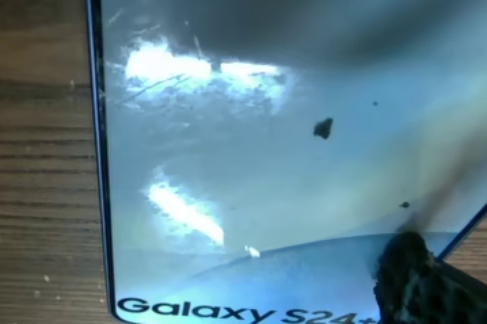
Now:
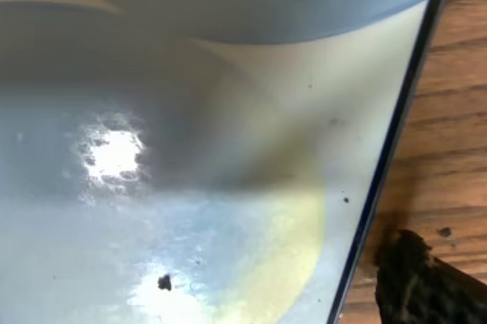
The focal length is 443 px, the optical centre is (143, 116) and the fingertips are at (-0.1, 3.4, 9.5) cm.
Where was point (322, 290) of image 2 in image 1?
out of view
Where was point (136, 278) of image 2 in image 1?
[292, 118]
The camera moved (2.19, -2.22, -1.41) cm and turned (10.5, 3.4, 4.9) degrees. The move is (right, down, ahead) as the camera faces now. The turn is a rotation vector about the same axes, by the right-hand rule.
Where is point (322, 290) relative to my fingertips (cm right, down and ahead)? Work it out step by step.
In image 1: out of view, so can't triangulate
Depth by eye ≈ 9.2 cm
Right of the camera = (x − centre x) × depth ÷ focal length = (322 − 143) × 9.2 ÷ 443 = 3.7 cm
Down from the camera = (y − centre y) × depth ÷ focal length = (290 − 116) × 9.2 ÷ 443 = 3.6 cm
Offset = (right, down, depth) − fingertips = (3.7, 3.6, 9.2) − (-0.1, 3.4, 9.5) = (3.8, 0.2, -0.3) cm
Would the fingertips close on that exact spot? maybe
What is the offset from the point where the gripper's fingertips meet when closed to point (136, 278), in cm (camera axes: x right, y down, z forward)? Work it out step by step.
In image 1: (292, 118)
Lens distortion: small
With the camera's turn undone = (292, 118) rotated by (-10.5, -3.4, -4.9) degrees = (268, 188)
Disparity in x = 268 − 136 = 132 px
Pixels from centre = 268 − 143 = 125 px
Depth = (focal length × move right − pixels from centre × move ahead) ÷ disparity = (443 × 2.19 − 125 × (-1.41)) ÷ 132 = (970.17 − (-176.25)) ÷ 132 = 1146.42 ÷ 132 = 8.7 cm
Right of the camera = (x − centre x) × depth ÷ focal length = (136 − 143) × 8.7 ÷ 443 = -0.1 cm
Down from the camera = (y − centre y) × depth ÷ focal length = (278 − 116) × 8.7 ÷ 443 = 3.2 cm
Offset = (right, down, depth) − fingertips = (-0.1, 3.2, 8.7) − (-0.1, 3.4, 9.5) = (0.0, -0.2, -0.8) cm
Would the fingertips close on that exact spot? yes
